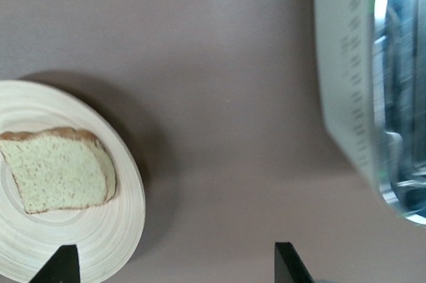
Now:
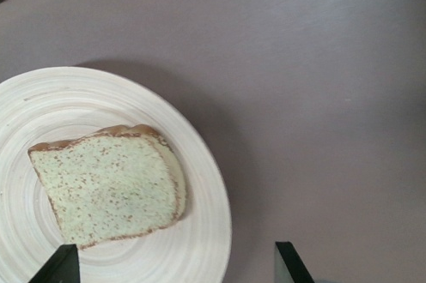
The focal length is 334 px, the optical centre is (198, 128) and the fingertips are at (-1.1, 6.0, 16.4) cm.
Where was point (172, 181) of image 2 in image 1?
[103, 174]
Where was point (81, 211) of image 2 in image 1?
[37, 186]
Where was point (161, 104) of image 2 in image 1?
[96, 118]
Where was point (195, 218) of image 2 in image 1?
[121, 199]
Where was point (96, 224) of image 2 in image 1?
[48, 197]
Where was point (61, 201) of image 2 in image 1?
[22, 178]
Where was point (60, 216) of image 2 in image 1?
[21, 188]
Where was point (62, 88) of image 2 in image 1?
[22, 95]
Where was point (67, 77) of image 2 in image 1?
[26, 88]
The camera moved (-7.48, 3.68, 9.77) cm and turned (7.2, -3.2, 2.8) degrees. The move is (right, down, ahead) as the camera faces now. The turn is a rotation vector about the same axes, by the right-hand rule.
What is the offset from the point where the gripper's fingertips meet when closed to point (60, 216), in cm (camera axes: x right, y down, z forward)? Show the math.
In image 1: (21, 188)
Lens distortion: too large to triangulate
Depth by eye ≈ 33.6 cm
Right of the camera ≈ -14.0 cm
Down from the camera ≈ 9.0 cm
From the fingertips = (right, down, depth) − fingertips = (-14.0, 9.0, 33.6) − (-1.1, 6.0, 16.4) = (-12.9, 3.0, 17.2) cm
Is that point where the fingertips would close? no
